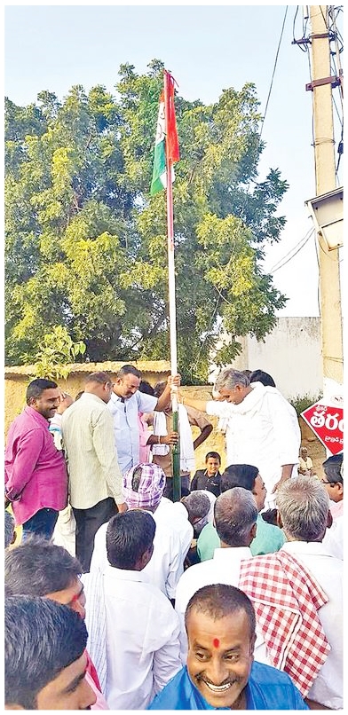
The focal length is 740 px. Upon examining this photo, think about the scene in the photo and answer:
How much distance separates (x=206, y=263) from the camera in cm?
509

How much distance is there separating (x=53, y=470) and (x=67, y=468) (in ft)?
0.35

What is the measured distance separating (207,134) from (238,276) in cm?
117

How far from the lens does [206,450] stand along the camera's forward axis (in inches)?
194

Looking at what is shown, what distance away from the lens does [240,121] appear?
17.7 ft

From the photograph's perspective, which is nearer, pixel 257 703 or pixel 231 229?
pixel 257 703

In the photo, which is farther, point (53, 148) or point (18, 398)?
point (53, 148)

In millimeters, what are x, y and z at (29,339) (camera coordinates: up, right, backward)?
(121, -956, -4891)

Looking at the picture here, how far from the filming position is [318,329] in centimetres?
534

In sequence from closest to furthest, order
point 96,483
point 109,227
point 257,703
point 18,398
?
point 257,703 < point 96,483 < point 18,398 < point 109,227

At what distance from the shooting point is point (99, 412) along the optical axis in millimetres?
2881

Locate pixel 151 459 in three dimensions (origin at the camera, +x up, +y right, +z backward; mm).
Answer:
(-490, -108, -3525)

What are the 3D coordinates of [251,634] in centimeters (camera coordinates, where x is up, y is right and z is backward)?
(-52, 15, -138)

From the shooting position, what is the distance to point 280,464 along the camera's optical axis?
9.77ft

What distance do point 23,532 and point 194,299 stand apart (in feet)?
8.95

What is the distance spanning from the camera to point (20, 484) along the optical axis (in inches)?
105

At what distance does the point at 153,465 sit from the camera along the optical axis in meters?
2.48

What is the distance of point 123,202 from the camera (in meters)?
5.50

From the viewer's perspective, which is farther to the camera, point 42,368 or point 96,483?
point 42,368

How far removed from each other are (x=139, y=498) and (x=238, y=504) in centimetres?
57

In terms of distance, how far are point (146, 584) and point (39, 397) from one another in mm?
1097

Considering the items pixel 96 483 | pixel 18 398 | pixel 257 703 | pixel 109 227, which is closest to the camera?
pixel 257 703

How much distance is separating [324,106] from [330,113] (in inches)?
2.0
